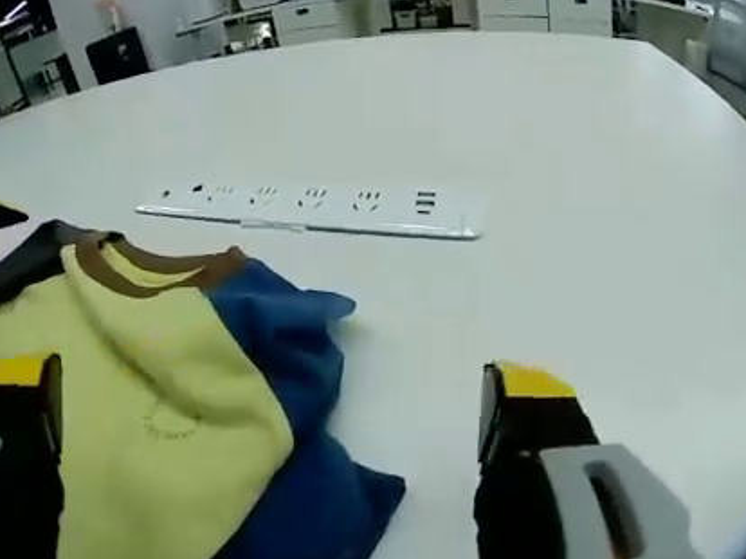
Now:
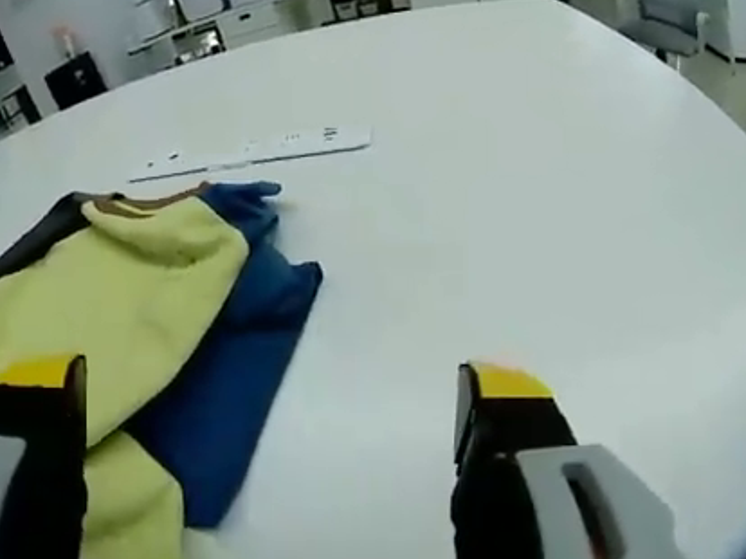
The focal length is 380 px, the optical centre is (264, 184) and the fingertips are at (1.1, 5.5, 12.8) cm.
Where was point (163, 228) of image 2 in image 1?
[154, 341]
